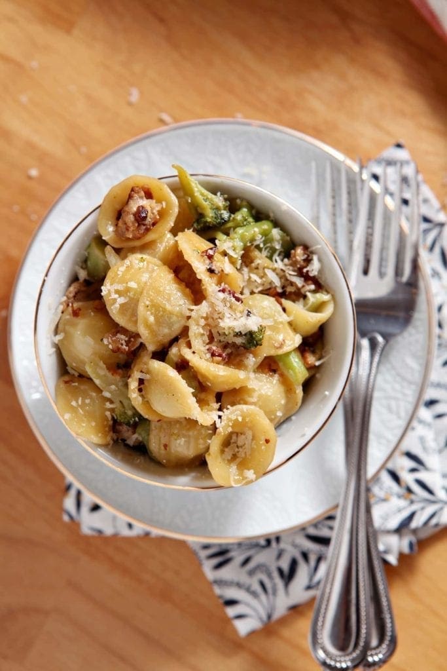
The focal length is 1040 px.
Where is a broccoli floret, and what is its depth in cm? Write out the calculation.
Pixel: (203, 202)
Opposite edges: (173, 165), (221, 225)
Size in pixels = √((221 - 173)² + (225 - 165)²) = 77 px
Real size ≈ 2.7 cm
Depth = focal length · real size / size in pixels = 1040 · 2.7 / 77 = 36.5 cm
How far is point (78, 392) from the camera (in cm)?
36.8
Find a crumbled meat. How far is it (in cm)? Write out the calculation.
Pixel: (137, 214)
Opposite edges: (125, 239), (149, 189)
Size in pixels = √((149 - 125)² + (239 - 189)²) = 55 px
Real size ≈ 1.9 cm
Depth = focal length · real size / size in pixels = 1040 · 1.9 / 55 = 35.9 cm
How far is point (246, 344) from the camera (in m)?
0.34
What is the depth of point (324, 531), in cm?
45.1
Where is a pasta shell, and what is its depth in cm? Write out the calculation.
Pixel: (163, 308)
Opposite edges: (154, 351), (171, 270)
Size in pixels = √((171 - 154)² + (351 - 270)²) = 83 px
Real size ≈ 2.7 cm
Depth = focal length · real size / size in pixels = 1040 · 2.7 / 83 = 33.8 cm
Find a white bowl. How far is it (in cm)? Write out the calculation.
Pixel: (316, 387)
Opposite edges: (35, 339), (354, 336)
Size in pixels = √((354 - 35)² + (339 - 336)²) = 319 px
Real size ≈ 11.4 cm
Depth = focal length · real size / size in pixels = 1040 · 11.4 / 319 = 37.2 cm
